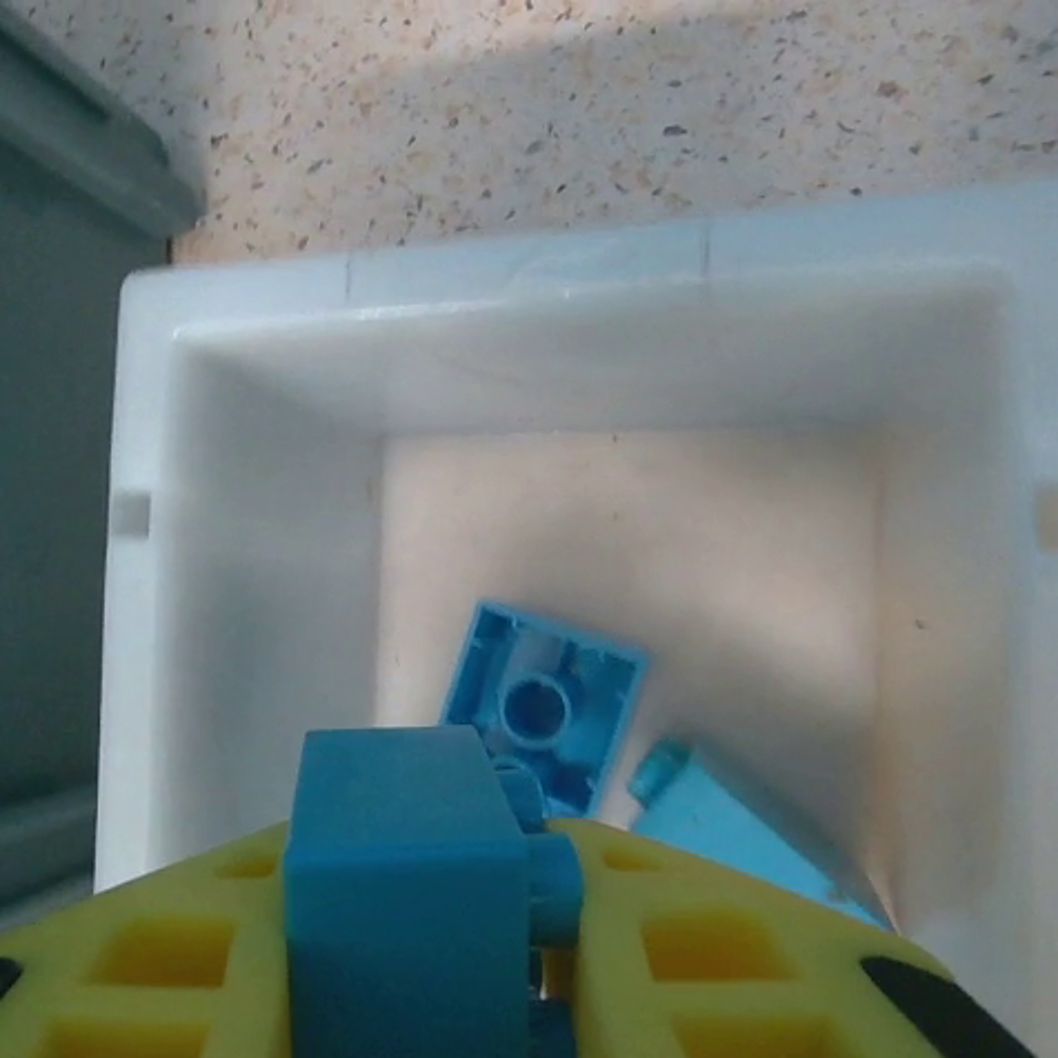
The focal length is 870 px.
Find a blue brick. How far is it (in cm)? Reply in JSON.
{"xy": [403, 850], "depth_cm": 6.5}
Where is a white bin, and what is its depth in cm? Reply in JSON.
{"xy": [576, 314], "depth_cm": 10.6}
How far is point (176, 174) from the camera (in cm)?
21.8
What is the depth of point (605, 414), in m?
0.161
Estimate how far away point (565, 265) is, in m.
0.104
